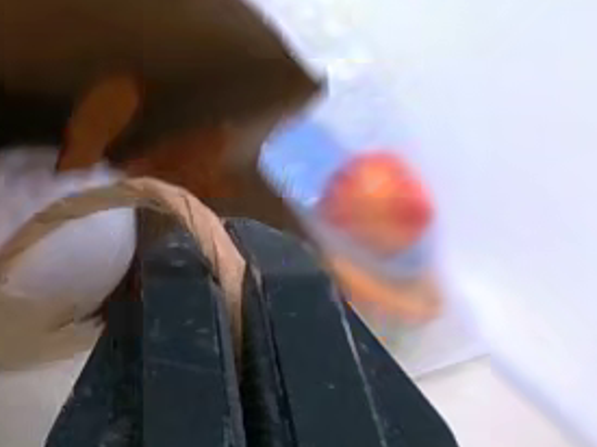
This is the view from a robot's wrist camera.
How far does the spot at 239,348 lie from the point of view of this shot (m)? Its depth is about 0.074 metres.
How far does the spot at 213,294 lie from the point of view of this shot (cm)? Estimated at 7.5 centimetres.
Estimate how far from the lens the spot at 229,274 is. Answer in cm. About 7.9 centimetres from the camera.
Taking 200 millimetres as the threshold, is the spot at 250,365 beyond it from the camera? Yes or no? No
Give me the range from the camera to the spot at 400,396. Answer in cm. It's 7.1 centimetres away.
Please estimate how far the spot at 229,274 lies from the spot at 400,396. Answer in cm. 1.8 centimetres
